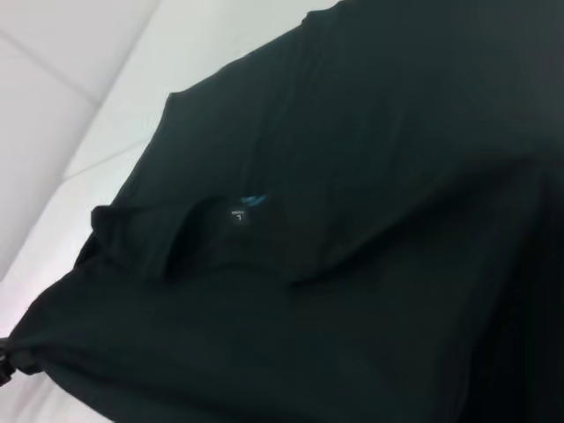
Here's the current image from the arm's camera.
**Question:** What's the distance from my viewpoint to the spot at <129, 50>? Reply in plain English.
**Answer:** Depth: 1.090 m.

**Question:** Estimate the camera's range to the spot at <82, 147>. Reply in plain English.
**Answer:** Depth: 0.916 m.

**Question:** camera to the spot at <64, 33> distance pls
Reply in plain English.
**Answer:** It's 1.001 m away.

**Question:** Find the distance between the spot at <82, 147> and the spot at <21, 40>. Reply in plain English.
**Answer:** Just about 0.228 m.

**Question:** Does the spot at <21, 40> or the spot at <204, 71> sit farther from the camera? Reply in plain English.
**Answer:** I think the spot at <21, 40>.

